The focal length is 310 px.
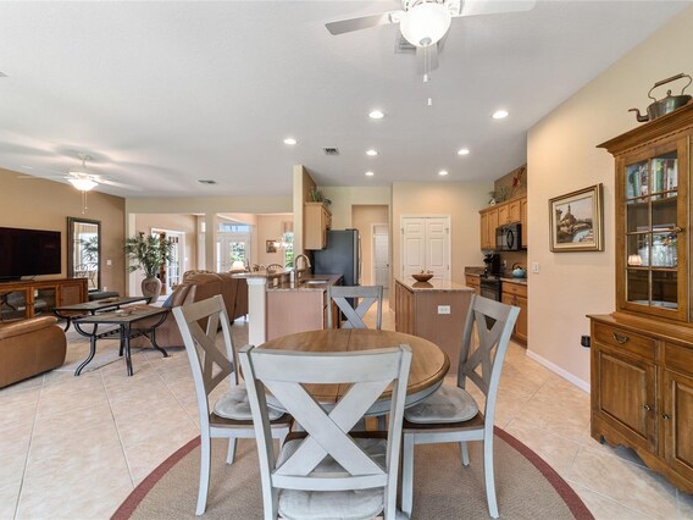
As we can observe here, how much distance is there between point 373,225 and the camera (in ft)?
28.8

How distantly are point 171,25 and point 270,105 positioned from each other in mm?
1121

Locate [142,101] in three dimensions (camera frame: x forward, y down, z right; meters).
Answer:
(3.05, -1.48, -1.89)

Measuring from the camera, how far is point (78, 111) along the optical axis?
3293mm

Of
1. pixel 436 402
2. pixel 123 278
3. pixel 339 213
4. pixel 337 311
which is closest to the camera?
pixel 436 402

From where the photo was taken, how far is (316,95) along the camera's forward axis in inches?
113

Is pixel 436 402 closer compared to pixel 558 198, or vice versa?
pixel 436 402

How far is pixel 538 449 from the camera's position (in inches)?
75.7

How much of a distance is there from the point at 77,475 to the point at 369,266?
7407 millimetres

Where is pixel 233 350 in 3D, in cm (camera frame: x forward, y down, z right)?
(191, 54, -66)

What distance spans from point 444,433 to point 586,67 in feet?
9.39

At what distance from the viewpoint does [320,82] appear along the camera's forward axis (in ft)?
8.65

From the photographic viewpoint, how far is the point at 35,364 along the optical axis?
3.27 metres

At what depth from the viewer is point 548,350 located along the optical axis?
3188 millimetres

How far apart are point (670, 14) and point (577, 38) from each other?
1.64 feet

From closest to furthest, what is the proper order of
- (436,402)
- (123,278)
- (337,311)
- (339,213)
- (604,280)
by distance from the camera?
(436,402) → (604,280) → (337,311) → (339,213) → (123,278)

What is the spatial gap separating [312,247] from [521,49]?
3831 mm

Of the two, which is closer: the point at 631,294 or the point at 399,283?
the point at 631,294

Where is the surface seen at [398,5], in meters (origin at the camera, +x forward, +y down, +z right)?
(1.80, -1.47, 0.31)

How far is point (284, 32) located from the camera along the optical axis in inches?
81.1

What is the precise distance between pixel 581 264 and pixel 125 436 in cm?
384

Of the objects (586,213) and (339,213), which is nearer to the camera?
(586,213)

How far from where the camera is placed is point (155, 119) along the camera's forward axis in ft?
11.3
